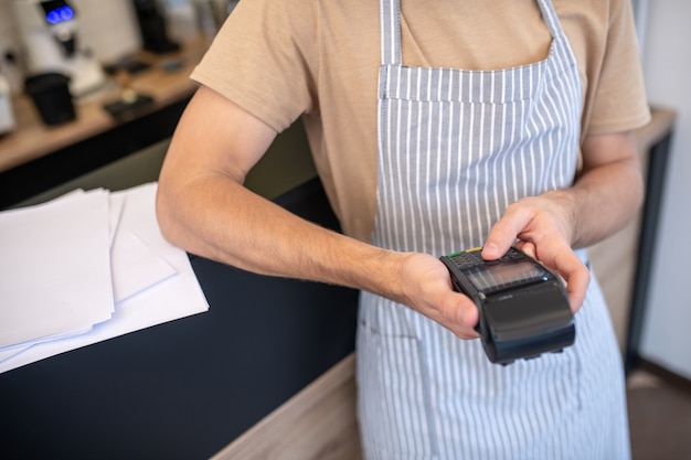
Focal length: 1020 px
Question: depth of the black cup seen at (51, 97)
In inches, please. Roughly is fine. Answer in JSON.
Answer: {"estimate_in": 78}

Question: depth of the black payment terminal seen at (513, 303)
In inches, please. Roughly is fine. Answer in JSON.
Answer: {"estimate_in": 39}

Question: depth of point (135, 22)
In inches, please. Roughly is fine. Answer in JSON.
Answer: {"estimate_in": 99}

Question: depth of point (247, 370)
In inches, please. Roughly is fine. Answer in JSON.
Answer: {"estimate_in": 51}

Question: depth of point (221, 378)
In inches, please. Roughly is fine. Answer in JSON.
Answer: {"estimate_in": 50}

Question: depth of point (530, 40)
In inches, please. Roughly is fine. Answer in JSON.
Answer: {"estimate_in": 48}

